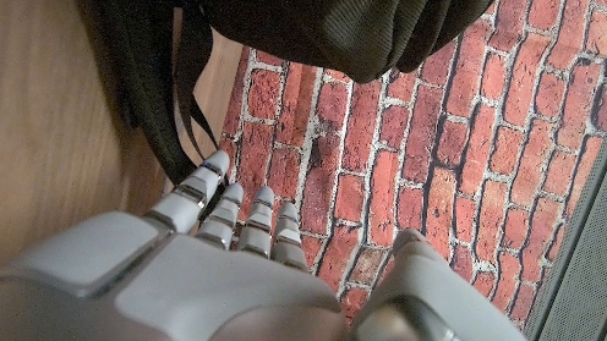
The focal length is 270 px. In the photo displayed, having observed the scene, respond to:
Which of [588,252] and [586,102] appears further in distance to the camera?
[588,252]

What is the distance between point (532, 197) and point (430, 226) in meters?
0.263

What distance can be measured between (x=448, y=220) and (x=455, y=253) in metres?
0.069

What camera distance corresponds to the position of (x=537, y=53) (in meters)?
0.624

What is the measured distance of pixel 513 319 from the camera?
2.150 ft

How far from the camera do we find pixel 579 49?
2.073 feet

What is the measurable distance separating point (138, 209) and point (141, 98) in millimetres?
115

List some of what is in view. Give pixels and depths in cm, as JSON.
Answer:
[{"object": "dangling strap", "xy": [158, 92], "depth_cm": 15.6}]

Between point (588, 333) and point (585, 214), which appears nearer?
point (588, 333)

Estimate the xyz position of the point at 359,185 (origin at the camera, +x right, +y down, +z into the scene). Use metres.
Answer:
(0.111, 0.029, 0.558)

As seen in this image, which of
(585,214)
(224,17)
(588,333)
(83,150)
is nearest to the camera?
(83,150)

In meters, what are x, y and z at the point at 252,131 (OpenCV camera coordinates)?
(-0.100, -0.070, 0.529)

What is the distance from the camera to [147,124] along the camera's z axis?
15.3 centimetres

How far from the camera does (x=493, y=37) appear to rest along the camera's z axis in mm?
607

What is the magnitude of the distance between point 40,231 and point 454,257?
2.219 feet

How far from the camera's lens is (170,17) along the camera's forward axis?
153mm

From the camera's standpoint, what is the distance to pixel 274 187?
530mm

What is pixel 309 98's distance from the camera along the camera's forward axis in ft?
1.768
